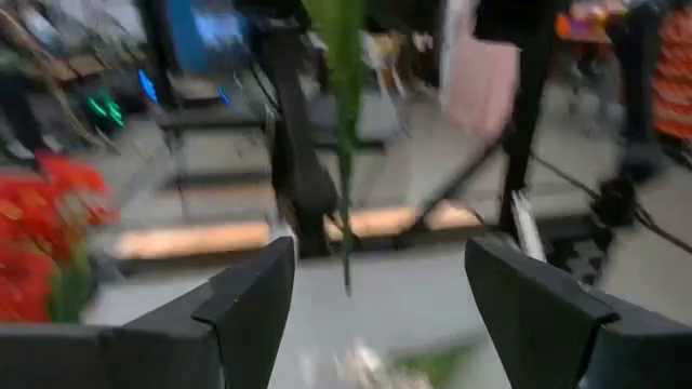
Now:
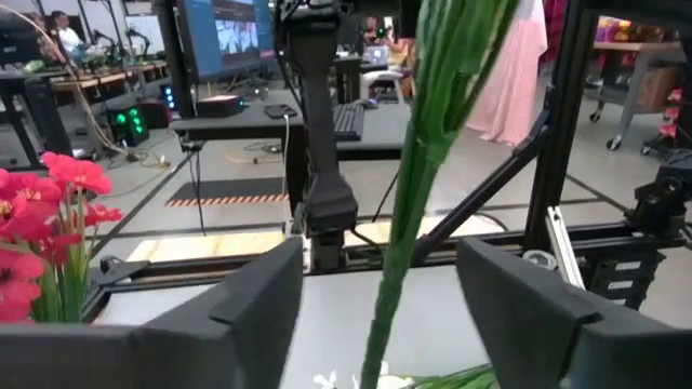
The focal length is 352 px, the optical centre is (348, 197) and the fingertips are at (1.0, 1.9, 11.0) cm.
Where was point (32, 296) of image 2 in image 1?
[46, 293]
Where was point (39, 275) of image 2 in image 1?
[48, 273]
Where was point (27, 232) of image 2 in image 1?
[32, 233]
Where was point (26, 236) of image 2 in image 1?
[32, 236]
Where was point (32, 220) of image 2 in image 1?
[38, 223]
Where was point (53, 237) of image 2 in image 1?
[58, 238]
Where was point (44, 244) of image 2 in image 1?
[51, 245]
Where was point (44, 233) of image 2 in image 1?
[48, 233]
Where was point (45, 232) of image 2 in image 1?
[49, 232]
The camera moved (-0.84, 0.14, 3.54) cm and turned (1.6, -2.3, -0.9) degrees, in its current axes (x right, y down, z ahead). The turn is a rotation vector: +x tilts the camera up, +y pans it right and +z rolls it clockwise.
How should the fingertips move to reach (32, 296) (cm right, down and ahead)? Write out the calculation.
Same point in image 1: (46, 293)
Lens distortion: small
Corrected for the turn = (46, 293) rotated by (-1.6, 2.3, 0.9) degrees = (66, 296)
Parallax in x = 66 - 32 = 34 px
Pixels from centre = 66 - 348 = -282 px
Depth = (focal length * move right - pixels from centre * move ahead) / parallax = (352 * (-0.84) - (-282) * 3.54) / 34 = (-295.68 - (-998.28)) / 34 = 702.6 / 34 = 20.7 cm
Right of the camera ≈ -18.9 cm
Down from the camera ≈ 5.9 cm
Offset = (right, down, depth) - fingertips = (-18.9, 5.9, 20.7) - (1.0, 1.9, 11.0) = (-19.9, 4.0, 9.7) cm
Between the fingers? no
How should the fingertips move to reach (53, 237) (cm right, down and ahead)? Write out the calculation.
Same point in image 1: (58, 238)
Lens distortion: small
Corrected for the turn = (58, 238) rotated by (-1.6, 2.3, 0.9) degrees = (79, 242)
Parallax in x = 79 - 53 = 26 px
Pixels from centre = 79 - 348 = -269 px
Depth = (focal length * move right - pixels from centre * move ahead) / parallax = (352 * (-0.84) - (-269) * 3.54) / 26 = (-295.68 - (-952.26)) / 26 = 656.58 / 26 = 25.3 cm
Right of the camera ≈ -21.6 cm
Down from the camera ≈ 2.9 cm
Offset = (right, down, depth) - fingertips = (-21.6, 2.9, 25.3) - (1.0, 1.9, 11.0) = (-22.6, 1.0, 14.3) cm
Between the fingers? no
